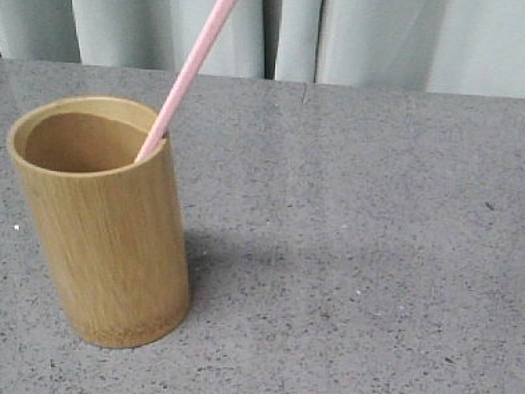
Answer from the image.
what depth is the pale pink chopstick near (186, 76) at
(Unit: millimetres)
about 323 millimetres
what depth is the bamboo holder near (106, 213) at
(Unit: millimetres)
about 332 millimetres
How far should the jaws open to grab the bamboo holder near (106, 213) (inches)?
about 3.0 inches
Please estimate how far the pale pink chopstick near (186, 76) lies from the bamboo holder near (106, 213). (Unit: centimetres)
about 7.9 centimetres
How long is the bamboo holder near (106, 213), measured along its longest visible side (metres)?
about 0.148 metres
